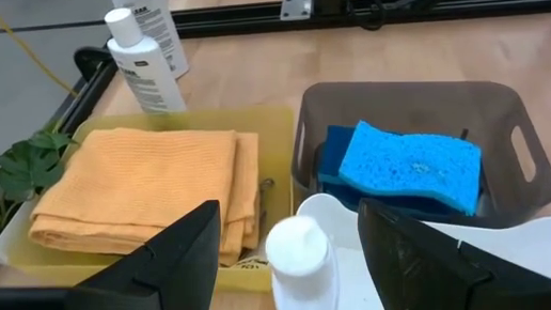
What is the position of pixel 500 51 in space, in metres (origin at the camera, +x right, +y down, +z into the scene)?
(0.305, -0.140, 0.483)

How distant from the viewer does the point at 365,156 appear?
30.2 cm

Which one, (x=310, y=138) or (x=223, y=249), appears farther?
(x=310, y=138)

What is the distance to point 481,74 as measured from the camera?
0.460m

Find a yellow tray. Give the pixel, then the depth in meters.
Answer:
(273, 126), 0.386 meters

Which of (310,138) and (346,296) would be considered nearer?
(346,296)

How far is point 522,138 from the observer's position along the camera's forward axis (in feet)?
0.997

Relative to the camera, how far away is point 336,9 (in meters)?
0.563

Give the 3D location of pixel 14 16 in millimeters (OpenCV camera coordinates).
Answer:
(-2264, -1199, 2819)

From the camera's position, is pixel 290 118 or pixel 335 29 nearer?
pixel 290 118

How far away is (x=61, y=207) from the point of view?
285 millimetres

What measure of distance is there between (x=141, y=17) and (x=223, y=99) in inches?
6.12

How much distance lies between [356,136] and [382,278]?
0.766 ft

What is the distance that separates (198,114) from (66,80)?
2.176m

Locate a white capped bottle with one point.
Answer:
(302, 265)

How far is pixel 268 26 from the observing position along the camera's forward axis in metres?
0.582

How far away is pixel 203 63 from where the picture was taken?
55.5cm

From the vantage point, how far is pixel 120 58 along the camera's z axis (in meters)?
0.335

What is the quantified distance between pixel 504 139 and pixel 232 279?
277 millimetres
